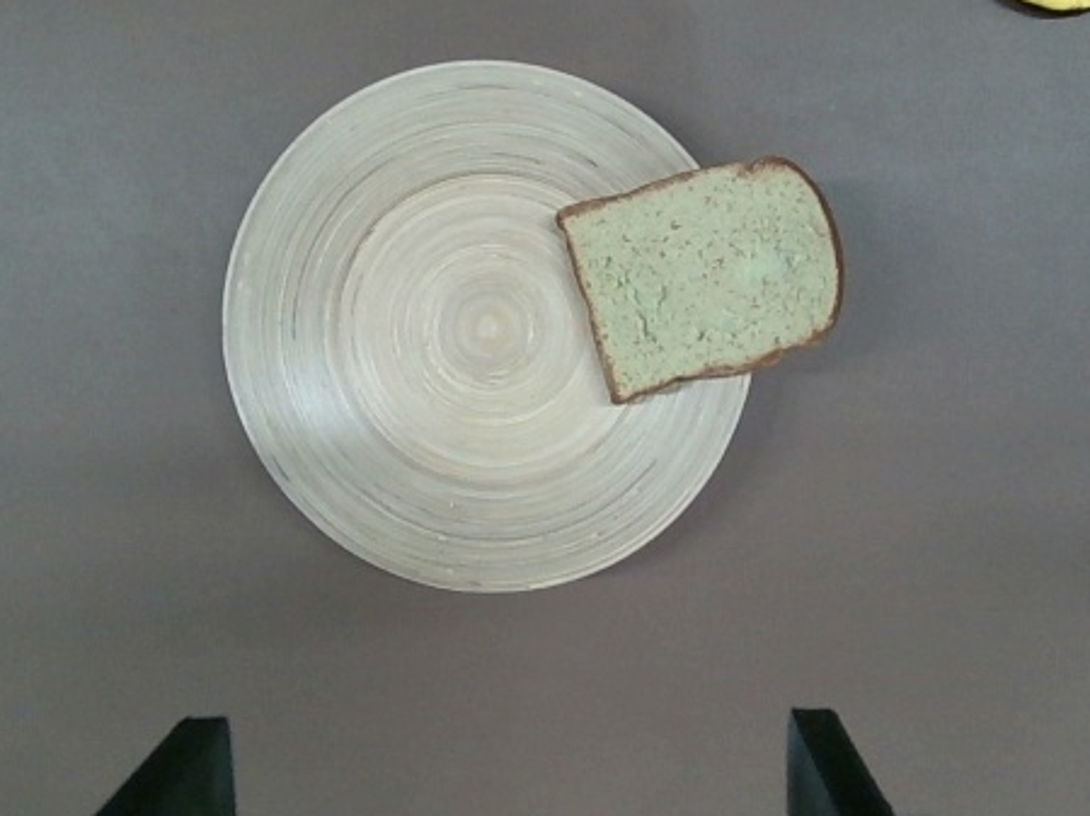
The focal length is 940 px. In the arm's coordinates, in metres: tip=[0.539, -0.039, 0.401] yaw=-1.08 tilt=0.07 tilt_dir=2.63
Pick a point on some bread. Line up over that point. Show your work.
Bread: pixel (708, 269)
Going straight down, the gripper lands at: (598, 396)
Gap right in the picture ≈ 0.062 m
Gap up in the picture ≈ 0.074 m
Picture right, in the arm's axes = (cos(yaw), sin(yaw)) = (cos(-1.08), sin(-1.08)) = (0.471, -0.882)
Picture up, in the arm's axes = (-sin(yaw), cos(yaw)) = (0.882, 0.471)
Move = gap right × picture right + gap up × picture up = 0.062 × (0.471, -0.882) + 0.074 × (0.882, 0.471) = (0.094, -0.020) m
New position = tip + move = (0.539, -0.039) + (0.094, -0.020) = (0.633, -0.059) m
Length of the move = √(0.094² + (-0.020)²) = 0.096 m
Lined up already (within 0.02 m)? 0.096 ≥ 0.02, so no
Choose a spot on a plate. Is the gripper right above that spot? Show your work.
Plate: pixel (412, 366)
Going straight down, the gripper lands at: (598, 396)
Gap right in the picture ≈ -0.110 m
Gap up in the picture ≈ 0.018 m
Picture right, in the arm's axes = (cos(yaw), sin(yaw)) = (cos(-1.08), sin(-1.08)) = (0.471, -0.882)
Picture up, in the arm's axes = (-sin(yaw), cos(yaw)) = (0.882, 0.471)
Move = gap right × picture right + gap up × picture up = -0.110 × (0.471, -0.882) + 0.018 × (0.882, 0.471) = (-0.036, 0.105) m
New position = tip + move = (0.539, -0.039) + (-0.036, 0.105) = (0.503, 0.066) m
Length of the move = √((-0.036)² + 0.105²) = 0.111 m
Lined up (within 0.02 m)? 0.111 ≥ 0.02, so no
